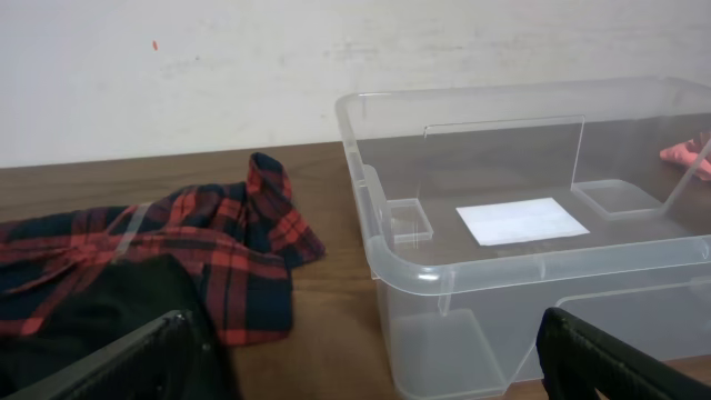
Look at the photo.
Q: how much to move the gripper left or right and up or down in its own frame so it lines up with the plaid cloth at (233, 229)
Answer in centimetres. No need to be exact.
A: left: 12 cm / down: 10 cm
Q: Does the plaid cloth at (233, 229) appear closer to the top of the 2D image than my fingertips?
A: yes
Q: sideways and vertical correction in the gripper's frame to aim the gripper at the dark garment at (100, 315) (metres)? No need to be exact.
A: left: 0.17 m / down: 0.10 m
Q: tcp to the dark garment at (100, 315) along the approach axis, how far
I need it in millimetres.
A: roughly 110 mm
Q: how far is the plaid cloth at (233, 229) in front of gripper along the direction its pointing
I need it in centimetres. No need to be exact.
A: roughly 22 cm
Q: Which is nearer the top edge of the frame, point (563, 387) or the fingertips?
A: the fingertips
